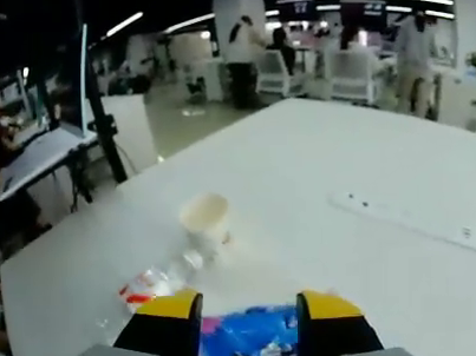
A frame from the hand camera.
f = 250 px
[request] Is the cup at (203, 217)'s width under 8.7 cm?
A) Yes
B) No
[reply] A
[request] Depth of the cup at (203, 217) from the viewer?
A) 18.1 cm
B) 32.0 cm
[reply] B
